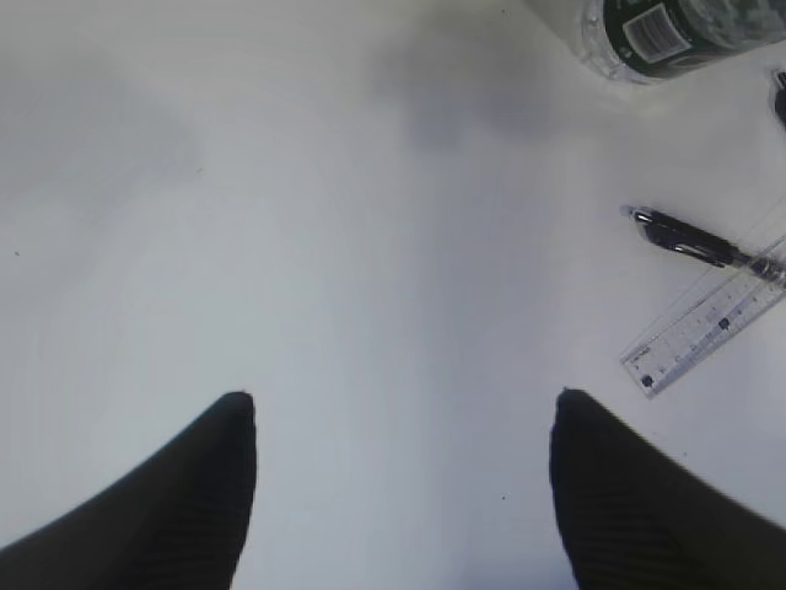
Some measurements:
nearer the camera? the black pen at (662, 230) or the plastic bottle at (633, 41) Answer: The plastic bottle.
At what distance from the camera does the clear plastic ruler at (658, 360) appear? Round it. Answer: Around 33cm.
